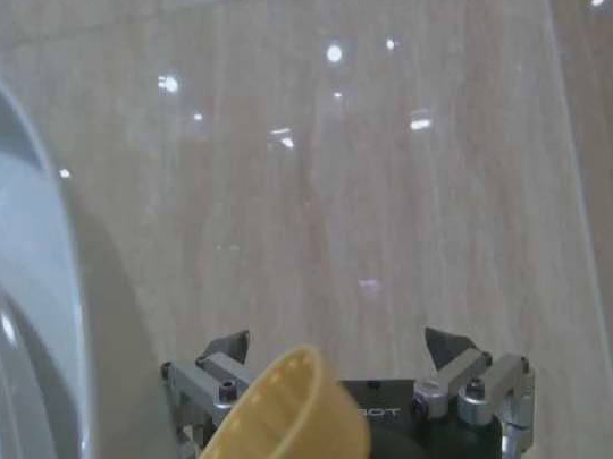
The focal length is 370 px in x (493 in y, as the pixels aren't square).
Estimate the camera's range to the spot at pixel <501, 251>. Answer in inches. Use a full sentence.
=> The z-distance from the camera to the spot at pixel <501, 251> is 16.1 inches.
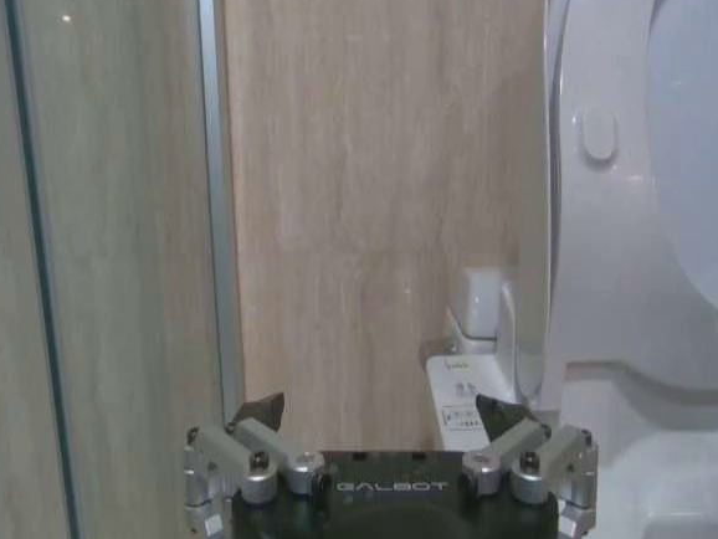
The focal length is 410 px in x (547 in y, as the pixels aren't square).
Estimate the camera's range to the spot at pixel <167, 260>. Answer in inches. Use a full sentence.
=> The z-distance from the camera to the spot at pixel <167, 260> is 28.3 inches.
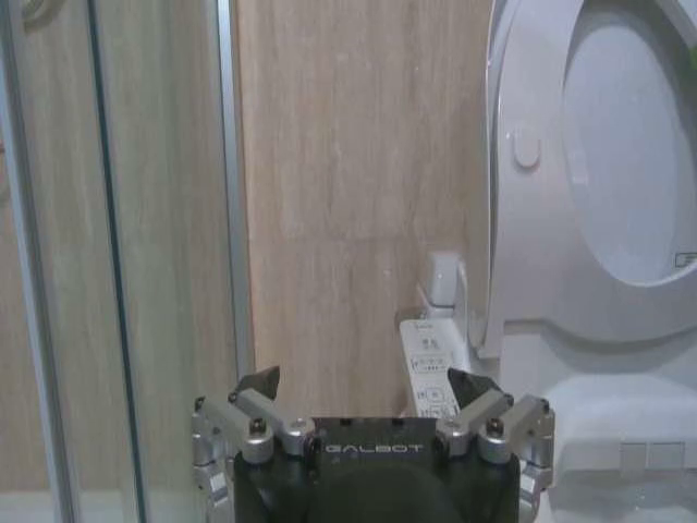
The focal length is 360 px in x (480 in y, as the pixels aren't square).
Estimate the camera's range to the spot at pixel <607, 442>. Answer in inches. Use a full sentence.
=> The z-distance from the camera to the spot at pixel <607, 442> is 17.8 inches.
